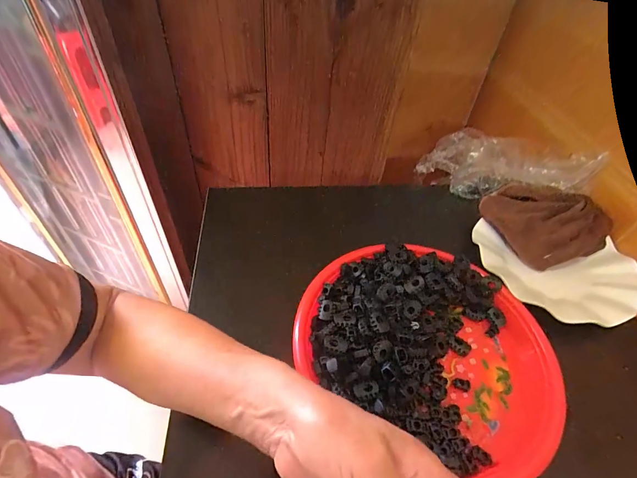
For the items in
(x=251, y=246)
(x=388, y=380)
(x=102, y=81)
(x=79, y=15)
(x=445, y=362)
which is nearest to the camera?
(x=388, y=380)

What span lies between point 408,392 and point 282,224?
41.9 cm

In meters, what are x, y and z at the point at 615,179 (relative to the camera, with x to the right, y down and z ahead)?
(0.375, -0.076, 0.434)

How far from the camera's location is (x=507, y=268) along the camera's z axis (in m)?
0.424

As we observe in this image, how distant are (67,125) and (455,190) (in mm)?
628

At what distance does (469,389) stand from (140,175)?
54.9 cm

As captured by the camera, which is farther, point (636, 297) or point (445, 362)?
point (636, 297)

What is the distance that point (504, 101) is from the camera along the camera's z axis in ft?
1.828

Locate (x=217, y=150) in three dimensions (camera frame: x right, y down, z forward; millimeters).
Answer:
(-136, -119, 457)

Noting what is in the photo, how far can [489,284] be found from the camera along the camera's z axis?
374 mm

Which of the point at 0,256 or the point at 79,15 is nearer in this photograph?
the point at 0,256

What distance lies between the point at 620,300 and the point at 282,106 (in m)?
0.429

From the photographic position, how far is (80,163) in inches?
24.37

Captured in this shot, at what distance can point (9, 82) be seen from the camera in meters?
0.535

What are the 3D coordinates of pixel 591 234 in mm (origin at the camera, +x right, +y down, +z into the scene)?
(325, -5, 408)

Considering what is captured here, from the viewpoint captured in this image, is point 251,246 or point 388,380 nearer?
point 388,380

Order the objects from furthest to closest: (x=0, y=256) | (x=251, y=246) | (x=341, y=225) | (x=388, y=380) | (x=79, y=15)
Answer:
(x=251, y=246) > (x=341, y=225) > (x=79, y=15) > (x=388, y=380) > (x=0, y=256)

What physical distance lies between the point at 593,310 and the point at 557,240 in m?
0.088

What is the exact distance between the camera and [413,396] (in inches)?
11.78

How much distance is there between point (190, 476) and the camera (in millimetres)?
427

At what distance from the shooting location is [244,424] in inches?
9.05

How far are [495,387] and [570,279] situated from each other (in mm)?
194

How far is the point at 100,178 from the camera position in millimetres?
621
